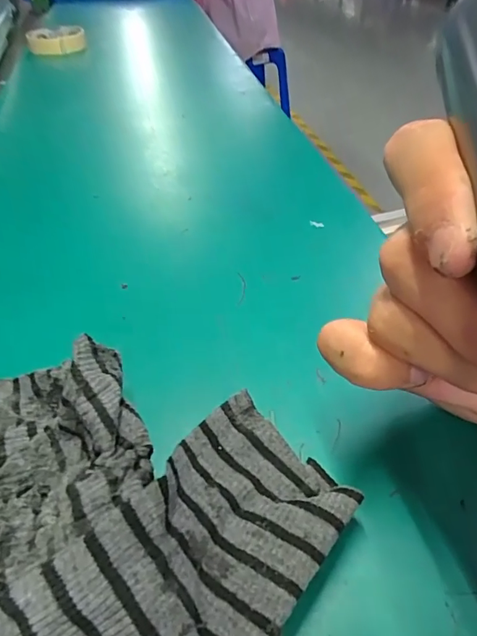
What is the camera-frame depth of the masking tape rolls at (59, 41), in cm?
71.1
